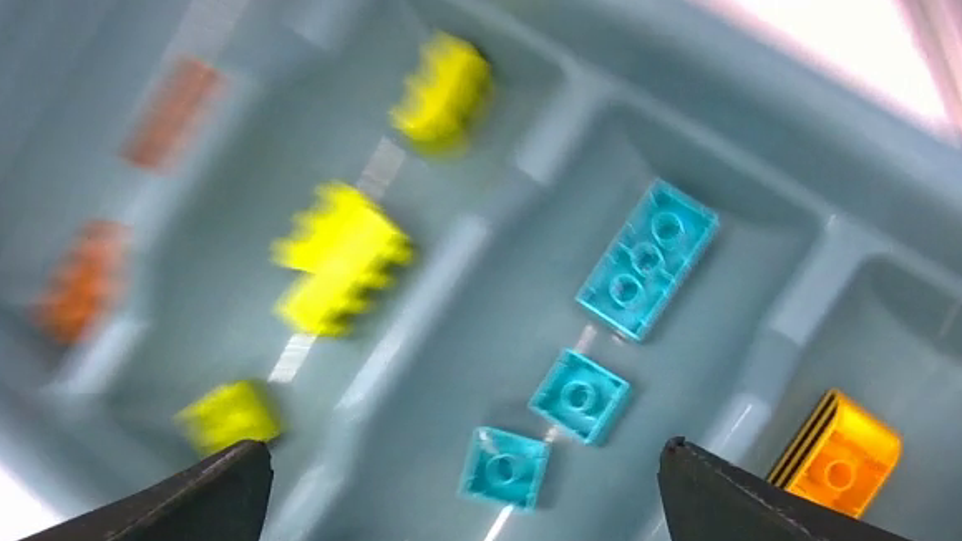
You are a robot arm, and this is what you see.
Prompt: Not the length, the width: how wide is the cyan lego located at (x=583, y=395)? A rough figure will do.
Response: 4 cm

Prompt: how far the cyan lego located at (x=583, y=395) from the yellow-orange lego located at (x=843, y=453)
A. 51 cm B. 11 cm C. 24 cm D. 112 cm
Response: B

